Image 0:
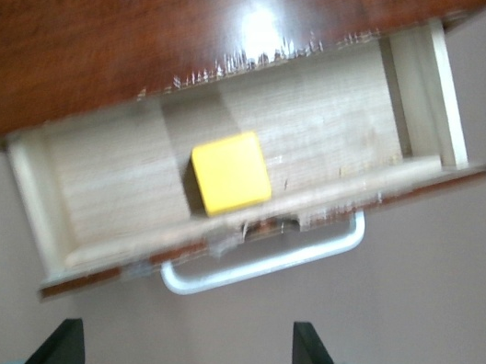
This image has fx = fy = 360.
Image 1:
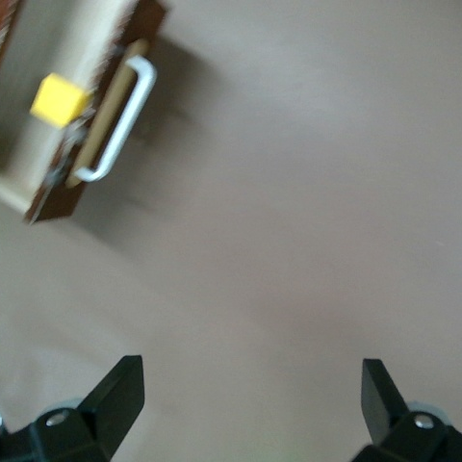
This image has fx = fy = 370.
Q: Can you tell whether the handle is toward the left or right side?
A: Left
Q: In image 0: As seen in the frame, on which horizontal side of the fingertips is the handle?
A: Right
